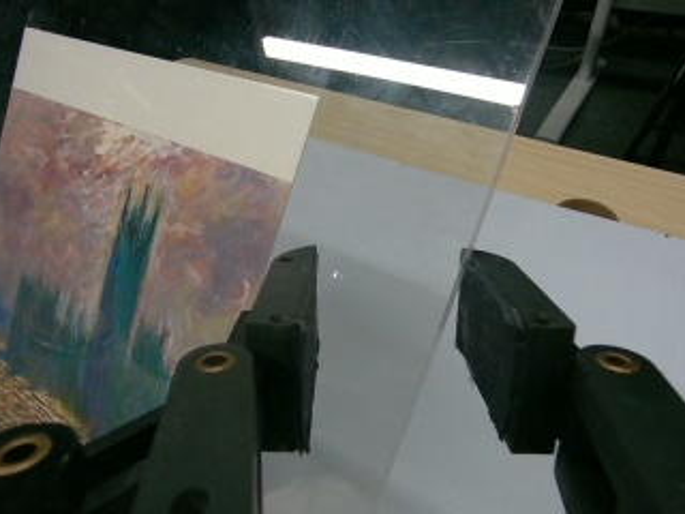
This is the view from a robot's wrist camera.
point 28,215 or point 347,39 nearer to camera Point 347,39
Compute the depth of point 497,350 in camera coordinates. 80 millimeters
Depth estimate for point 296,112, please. 105 millimeters
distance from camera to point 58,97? 165 millimeters
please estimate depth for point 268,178 112 millimeters
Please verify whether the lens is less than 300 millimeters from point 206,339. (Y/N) Y
